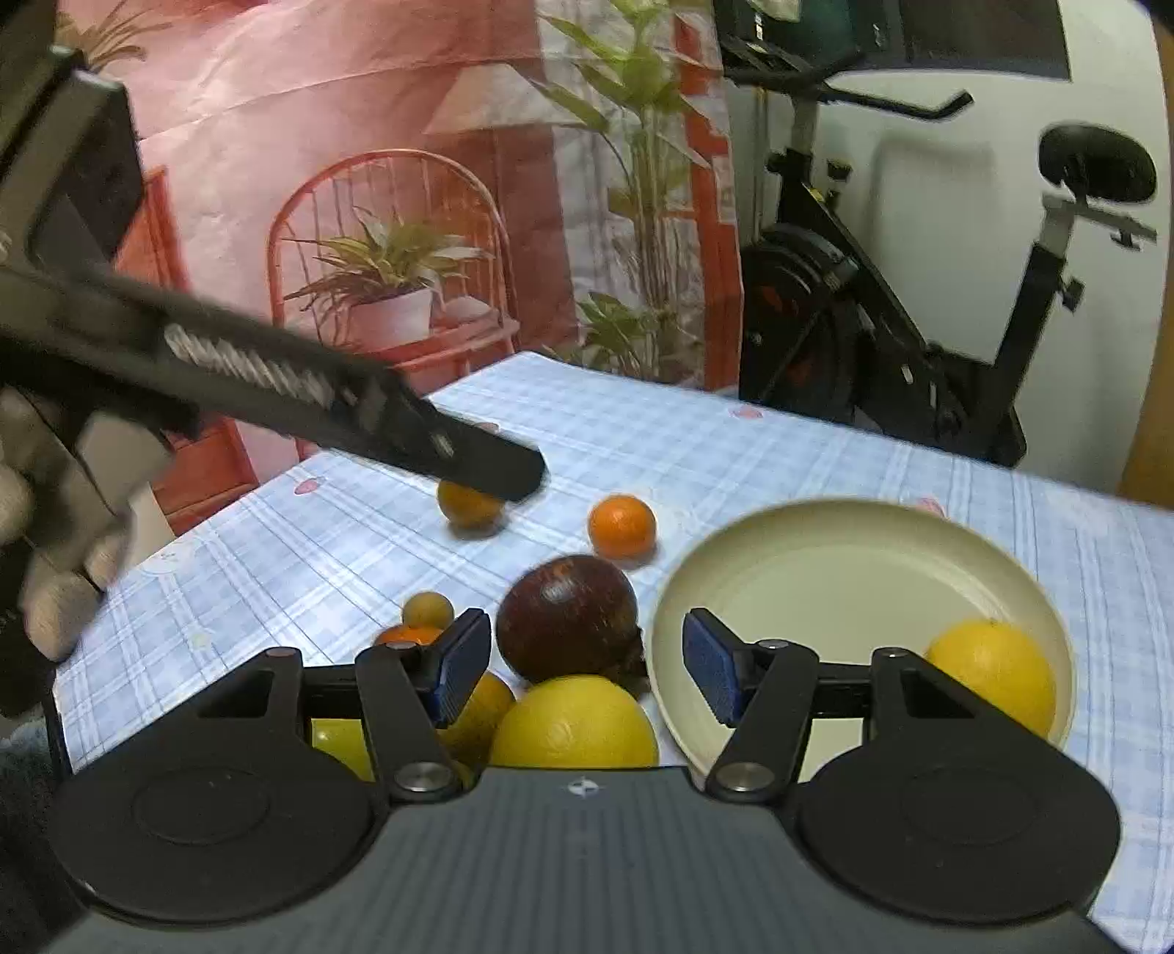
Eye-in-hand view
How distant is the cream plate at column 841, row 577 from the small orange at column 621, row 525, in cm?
Approximately 11.8 centimeters.

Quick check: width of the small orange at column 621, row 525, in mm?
Approximately 37 millimeters.

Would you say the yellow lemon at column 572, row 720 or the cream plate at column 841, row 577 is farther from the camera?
The cream plate.

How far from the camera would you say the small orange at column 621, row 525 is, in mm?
Approximately 285 millimeters.

